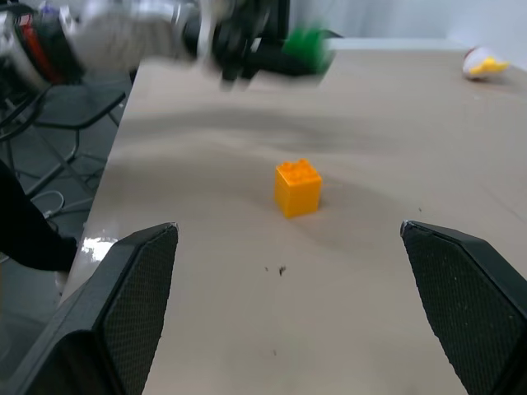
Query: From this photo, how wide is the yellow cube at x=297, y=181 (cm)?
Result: approx. 3.9 cm
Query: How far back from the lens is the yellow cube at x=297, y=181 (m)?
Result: approx. 0.266 m
